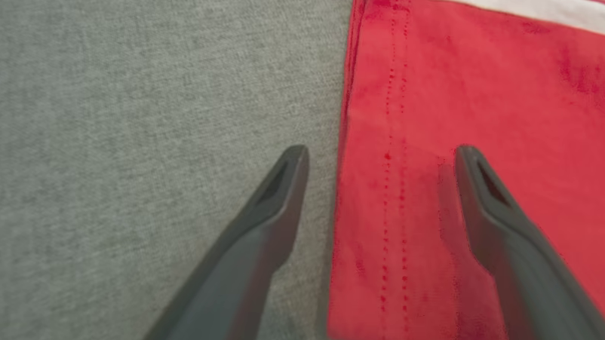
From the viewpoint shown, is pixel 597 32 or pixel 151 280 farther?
pixel 597 32

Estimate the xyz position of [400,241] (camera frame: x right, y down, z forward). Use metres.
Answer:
(0.029, 0.021, 0.108)

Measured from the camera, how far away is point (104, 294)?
0.10m

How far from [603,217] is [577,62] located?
64 mm

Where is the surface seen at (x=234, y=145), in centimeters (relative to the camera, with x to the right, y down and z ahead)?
(-2.1, -0.8, 11.9)

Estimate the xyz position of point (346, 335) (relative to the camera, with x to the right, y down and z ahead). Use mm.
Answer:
(12, 44, 101)

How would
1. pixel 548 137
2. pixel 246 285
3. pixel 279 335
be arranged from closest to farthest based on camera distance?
1. pixel 246 285
2. pixel 279 335
3. pixel 548 137

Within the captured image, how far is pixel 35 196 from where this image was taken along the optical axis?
111 millimetres

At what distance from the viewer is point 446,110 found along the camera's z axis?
125 mm

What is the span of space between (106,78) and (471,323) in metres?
0.14

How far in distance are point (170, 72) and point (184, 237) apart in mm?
55

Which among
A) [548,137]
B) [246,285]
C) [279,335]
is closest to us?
[246,285]

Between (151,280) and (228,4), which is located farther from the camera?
(228,4)

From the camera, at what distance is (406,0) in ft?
0.45

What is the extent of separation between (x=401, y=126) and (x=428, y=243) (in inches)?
1.54

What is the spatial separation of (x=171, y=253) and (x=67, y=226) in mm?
28

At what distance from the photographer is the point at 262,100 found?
0.13 meters

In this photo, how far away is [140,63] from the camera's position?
0.423ft

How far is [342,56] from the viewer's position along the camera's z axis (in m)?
0.14

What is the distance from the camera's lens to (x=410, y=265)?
10.7 centimetres

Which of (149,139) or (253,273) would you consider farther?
(149,139)

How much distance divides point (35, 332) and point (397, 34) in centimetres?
13.9

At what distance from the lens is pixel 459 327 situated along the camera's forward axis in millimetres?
103
